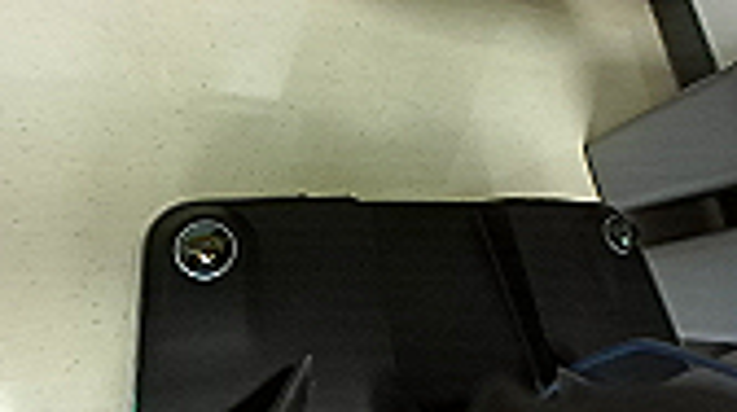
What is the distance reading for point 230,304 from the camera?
366 millimetres

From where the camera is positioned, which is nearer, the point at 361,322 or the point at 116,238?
the point at 361,322

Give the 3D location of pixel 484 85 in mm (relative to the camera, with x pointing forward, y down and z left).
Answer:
(991, -300, -288)

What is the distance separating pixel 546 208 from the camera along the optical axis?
1.760ft

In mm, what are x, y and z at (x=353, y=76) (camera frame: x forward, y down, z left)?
(858, -279, 34)

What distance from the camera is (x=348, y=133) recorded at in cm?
81.0

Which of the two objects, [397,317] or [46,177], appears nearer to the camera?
[397,317]

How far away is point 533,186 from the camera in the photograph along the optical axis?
952 millimetres

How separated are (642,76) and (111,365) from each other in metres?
1.541

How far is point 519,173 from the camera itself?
949 mm

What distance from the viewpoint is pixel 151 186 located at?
0.649 meters

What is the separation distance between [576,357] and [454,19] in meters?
0.865

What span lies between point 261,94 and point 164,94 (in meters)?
0.166

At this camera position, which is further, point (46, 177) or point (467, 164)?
point (467, 164)

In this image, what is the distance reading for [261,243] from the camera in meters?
0.392

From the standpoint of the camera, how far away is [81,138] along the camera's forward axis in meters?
0.637

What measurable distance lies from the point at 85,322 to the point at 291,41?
2.039 feet

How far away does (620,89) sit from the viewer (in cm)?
119.2

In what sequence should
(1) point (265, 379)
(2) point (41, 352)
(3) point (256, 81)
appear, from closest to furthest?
(1) point (265, 379) < (2) point (41, 352) < (3) point (256, 81)

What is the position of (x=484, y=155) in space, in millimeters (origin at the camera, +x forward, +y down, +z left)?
(925, -117, -269)

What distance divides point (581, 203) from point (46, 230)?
2.541 feet

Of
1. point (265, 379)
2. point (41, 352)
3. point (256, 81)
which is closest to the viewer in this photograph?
point (265, 379)

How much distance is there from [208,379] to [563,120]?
104.3cm
